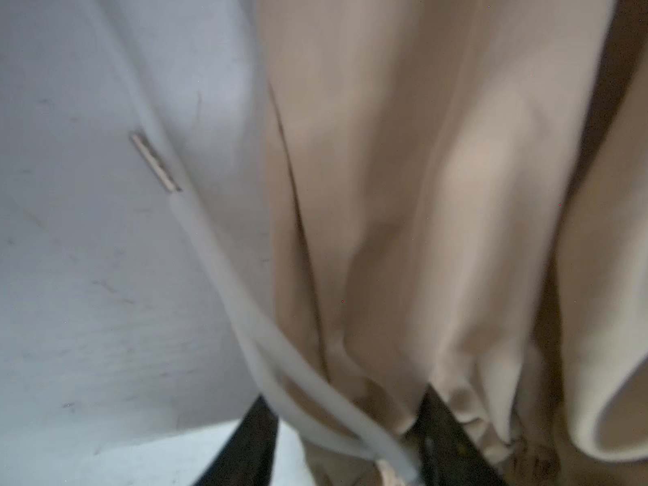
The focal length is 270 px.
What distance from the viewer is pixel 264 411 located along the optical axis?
74mm

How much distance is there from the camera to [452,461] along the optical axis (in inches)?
2.16

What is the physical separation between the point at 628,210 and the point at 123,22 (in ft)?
0.394

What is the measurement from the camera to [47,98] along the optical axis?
6.8 cm

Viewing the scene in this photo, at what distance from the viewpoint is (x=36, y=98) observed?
68 millimetres

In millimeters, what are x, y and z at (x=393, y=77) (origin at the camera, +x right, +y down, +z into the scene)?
(16, -37, 63)

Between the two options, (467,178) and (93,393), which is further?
(93,393)

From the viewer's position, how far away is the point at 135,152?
2.84 inches

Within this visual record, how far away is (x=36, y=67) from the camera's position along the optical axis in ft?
0.216

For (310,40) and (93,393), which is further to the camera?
(93,393)

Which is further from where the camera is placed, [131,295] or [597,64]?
[131,295]

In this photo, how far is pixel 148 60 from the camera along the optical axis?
66mm

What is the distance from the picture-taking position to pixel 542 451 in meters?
0.093

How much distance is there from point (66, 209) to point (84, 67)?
1.28 inches

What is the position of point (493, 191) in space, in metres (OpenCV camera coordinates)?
(0.042, -0.012, 0.064)

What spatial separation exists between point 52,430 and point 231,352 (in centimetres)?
5.9

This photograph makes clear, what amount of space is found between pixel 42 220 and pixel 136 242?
2.1 cm

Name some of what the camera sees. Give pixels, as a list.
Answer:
- smooth white cord [210,252]
